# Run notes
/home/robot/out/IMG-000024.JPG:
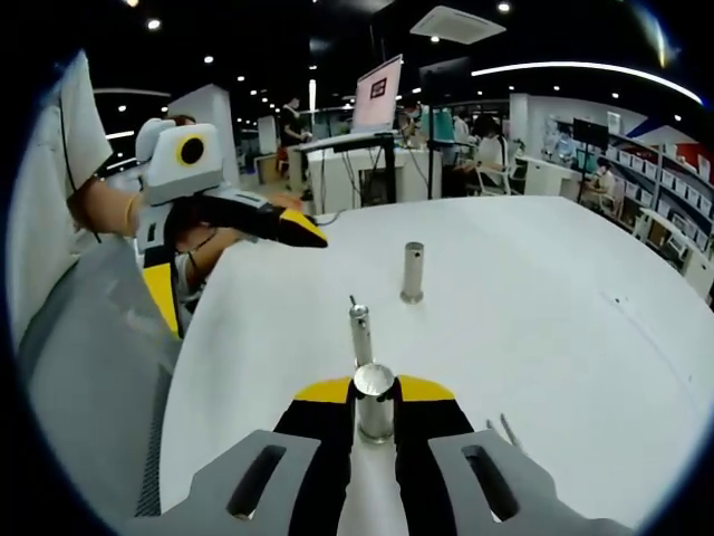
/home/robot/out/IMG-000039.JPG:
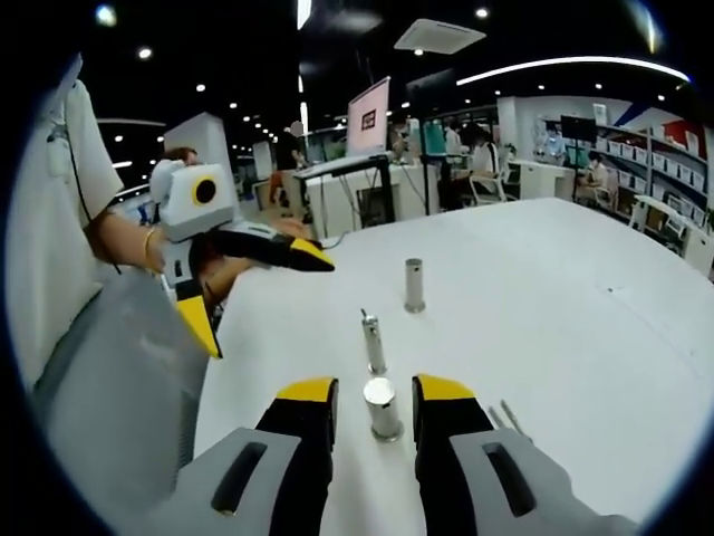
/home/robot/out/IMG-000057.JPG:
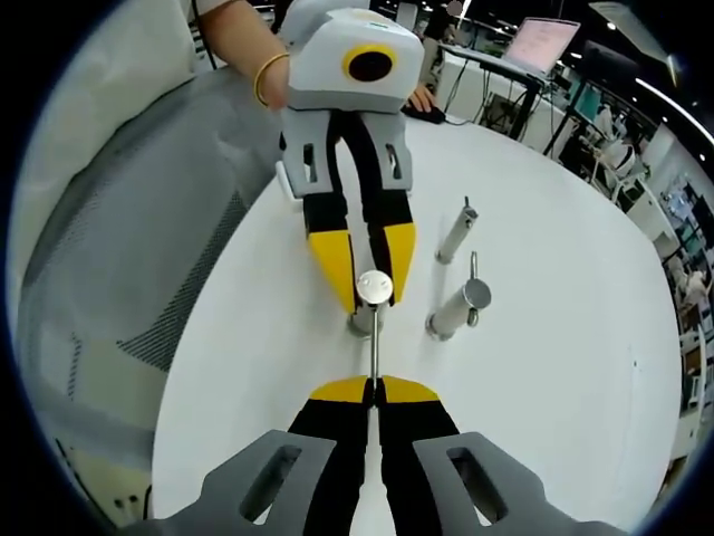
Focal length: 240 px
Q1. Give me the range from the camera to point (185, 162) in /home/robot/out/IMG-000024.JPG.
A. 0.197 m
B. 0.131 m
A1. B

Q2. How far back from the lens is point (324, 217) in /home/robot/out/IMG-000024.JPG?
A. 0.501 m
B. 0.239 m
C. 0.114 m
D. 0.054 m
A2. A

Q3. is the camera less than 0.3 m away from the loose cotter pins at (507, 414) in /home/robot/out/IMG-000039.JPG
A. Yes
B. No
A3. A

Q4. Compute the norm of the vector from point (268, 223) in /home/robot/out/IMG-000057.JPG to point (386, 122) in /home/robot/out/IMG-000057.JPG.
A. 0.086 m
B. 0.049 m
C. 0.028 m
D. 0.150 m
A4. D

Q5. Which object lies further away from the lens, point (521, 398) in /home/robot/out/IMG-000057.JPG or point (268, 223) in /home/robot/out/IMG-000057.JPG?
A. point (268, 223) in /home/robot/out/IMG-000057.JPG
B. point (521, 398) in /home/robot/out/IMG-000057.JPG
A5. A

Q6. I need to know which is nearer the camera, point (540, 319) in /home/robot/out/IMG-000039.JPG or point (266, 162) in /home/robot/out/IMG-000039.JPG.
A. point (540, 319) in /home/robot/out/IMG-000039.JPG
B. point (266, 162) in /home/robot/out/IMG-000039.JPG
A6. A

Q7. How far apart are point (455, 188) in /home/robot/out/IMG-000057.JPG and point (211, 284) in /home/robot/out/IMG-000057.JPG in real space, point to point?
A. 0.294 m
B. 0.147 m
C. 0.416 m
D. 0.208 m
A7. A

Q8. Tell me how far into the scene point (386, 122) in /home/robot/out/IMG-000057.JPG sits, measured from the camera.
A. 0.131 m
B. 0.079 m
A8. A

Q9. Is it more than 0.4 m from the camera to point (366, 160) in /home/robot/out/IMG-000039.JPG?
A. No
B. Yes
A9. B

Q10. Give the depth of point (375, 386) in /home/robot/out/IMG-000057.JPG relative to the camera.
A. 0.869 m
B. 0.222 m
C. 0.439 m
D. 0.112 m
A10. D

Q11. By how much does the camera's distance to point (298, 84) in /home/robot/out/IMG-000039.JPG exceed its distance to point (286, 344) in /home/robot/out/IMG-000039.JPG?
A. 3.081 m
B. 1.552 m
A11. A

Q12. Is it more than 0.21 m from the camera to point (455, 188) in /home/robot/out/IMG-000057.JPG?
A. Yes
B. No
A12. A

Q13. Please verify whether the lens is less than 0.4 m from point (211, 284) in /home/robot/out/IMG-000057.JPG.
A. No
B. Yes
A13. B

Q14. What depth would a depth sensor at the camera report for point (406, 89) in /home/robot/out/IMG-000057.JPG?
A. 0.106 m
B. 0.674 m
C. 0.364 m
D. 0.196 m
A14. A

